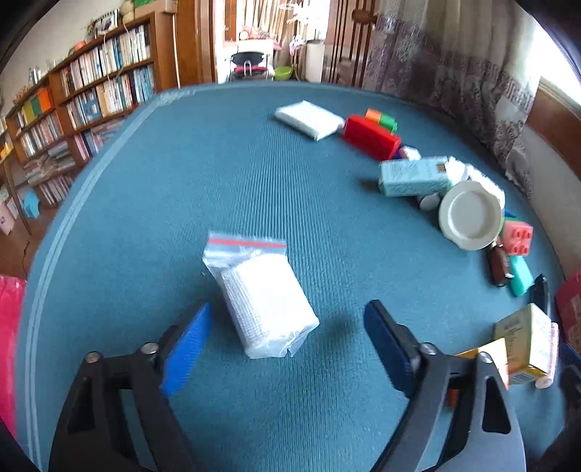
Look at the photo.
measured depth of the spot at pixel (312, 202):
17.7 cm.
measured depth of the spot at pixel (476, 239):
15.3 cm.
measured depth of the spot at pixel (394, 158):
21.9 cm.
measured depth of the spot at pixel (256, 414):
9.0 cm.
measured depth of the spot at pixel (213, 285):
13.3 cm.
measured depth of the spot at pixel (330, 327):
12.1 cm.
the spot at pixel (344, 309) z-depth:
12.8 cm.
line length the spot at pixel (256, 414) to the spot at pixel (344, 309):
8.0 cm.
